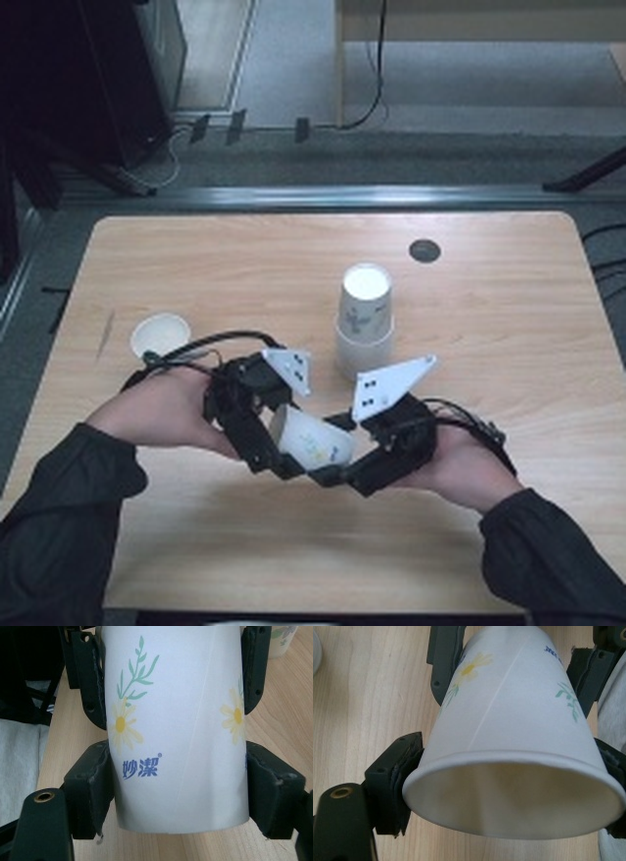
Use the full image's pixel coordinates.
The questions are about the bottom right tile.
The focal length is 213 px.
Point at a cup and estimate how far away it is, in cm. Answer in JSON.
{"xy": [511, 724], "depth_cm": 5.2}
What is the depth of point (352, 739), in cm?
17.9
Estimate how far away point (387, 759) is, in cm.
7.2
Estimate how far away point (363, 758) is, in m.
0.178
